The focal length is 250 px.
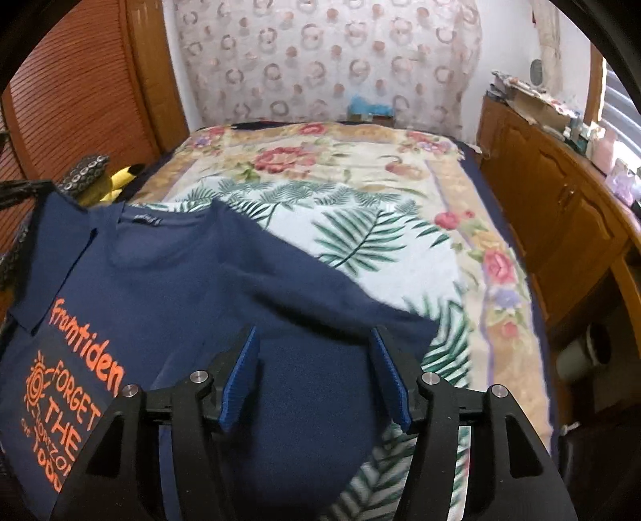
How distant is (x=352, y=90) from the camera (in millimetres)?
1446

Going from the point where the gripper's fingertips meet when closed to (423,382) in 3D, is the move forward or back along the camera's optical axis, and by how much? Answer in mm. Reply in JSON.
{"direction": "back", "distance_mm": 59}

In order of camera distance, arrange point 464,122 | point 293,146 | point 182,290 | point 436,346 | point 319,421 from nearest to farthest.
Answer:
point 319,421, point 436,346, point 182,290, point 293,146, point 464,122

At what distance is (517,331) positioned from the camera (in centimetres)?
37.3

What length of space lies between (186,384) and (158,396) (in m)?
0.013

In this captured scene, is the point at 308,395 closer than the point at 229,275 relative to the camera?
Yes

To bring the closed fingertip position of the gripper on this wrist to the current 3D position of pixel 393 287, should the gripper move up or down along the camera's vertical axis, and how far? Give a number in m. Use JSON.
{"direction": "up", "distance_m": 0.021}

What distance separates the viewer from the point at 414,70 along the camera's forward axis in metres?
1.203

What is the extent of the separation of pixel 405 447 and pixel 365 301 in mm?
91

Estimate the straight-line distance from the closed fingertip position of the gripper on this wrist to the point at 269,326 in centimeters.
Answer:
3.3

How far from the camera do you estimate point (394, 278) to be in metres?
0.170

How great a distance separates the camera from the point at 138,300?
0.168 metres

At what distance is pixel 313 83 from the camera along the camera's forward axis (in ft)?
4.750

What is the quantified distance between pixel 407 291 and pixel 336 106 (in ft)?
6.088

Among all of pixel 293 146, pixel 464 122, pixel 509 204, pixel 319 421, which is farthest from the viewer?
pixel 464 122

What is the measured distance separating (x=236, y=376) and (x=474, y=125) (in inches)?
84.12

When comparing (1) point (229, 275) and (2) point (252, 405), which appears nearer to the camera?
(2) point (252, 405)

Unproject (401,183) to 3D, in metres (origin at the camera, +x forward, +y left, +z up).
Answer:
(0.734, -0.282, 0.268)

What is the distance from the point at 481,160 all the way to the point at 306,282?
197.9 cm

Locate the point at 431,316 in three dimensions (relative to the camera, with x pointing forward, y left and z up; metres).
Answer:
(0.148, -0.078, -0.033)

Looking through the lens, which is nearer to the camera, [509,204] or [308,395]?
[308,395]

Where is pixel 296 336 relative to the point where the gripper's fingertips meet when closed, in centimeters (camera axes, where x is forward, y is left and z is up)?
(1.0, 1.1, -0.4)

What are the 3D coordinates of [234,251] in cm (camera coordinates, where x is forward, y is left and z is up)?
(18.4, 6.2, 1.1)

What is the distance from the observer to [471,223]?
0.594m

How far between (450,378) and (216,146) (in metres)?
1.293

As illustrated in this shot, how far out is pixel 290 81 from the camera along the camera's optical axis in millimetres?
1454

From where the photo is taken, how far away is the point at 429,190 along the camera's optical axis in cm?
70.9
